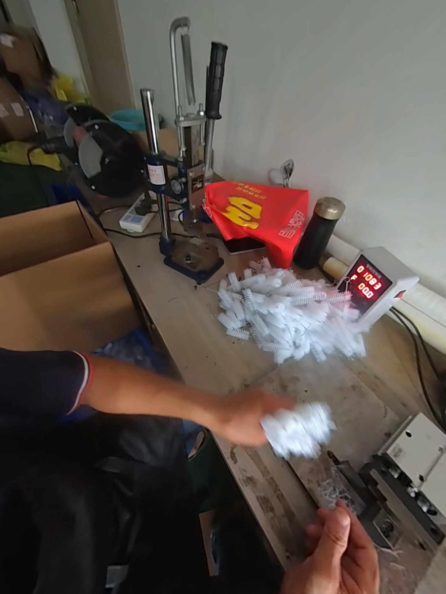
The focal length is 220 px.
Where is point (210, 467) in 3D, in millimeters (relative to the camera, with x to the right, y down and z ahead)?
(-50, 673, 887)

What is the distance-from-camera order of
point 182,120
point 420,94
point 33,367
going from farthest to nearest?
1. point 420,94
2. point 182,120
3. point 33,367

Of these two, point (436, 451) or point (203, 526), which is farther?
point (203, 526)

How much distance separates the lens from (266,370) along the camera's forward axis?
46.7 centimetres

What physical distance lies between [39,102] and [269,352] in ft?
6.795

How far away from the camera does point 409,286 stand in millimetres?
449

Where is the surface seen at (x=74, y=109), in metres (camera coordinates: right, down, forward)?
(-0.558, -0.704, 0.843)

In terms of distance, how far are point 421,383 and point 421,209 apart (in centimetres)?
40.1

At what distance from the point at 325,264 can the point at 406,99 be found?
40.8cm

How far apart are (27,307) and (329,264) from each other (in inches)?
33.94

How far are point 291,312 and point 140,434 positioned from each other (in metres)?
0.430

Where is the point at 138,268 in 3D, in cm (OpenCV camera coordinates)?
(-24.8, -8.5, 66.2)

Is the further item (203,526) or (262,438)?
(203,526)

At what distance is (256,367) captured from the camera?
1.552ft

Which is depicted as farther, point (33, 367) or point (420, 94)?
point (420, 94)

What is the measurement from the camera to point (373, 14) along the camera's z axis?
22.54 inches

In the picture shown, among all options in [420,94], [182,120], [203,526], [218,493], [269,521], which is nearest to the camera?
[269,521]

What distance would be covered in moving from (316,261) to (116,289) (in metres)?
0.683

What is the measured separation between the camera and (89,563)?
0.258 metres

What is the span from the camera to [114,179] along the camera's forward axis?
32.54 inches

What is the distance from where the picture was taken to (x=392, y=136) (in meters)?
0.578

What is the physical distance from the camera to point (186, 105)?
0.391 m

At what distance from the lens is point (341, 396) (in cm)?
44.1
